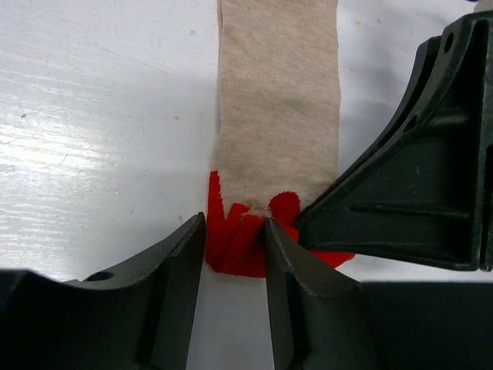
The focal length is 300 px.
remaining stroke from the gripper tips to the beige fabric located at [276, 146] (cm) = 4.8
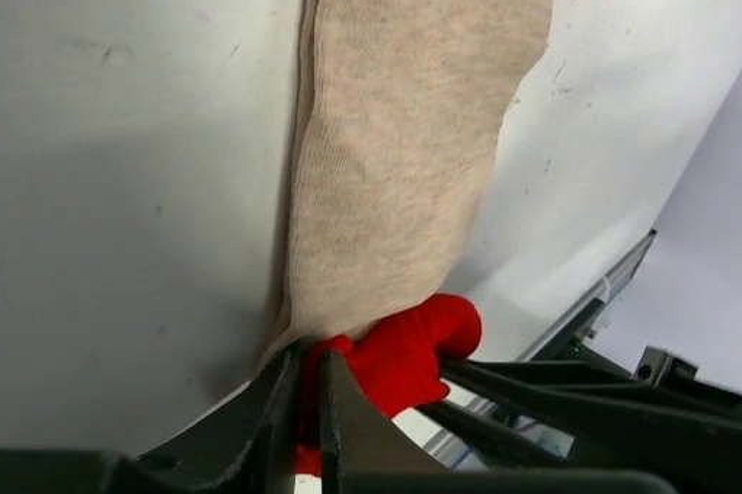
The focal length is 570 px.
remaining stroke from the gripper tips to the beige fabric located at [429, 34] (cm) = 4.0
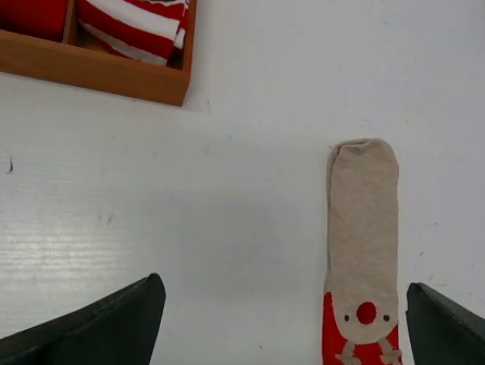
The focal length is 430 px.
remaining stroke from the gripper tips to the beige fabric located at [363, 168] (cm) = 24.9
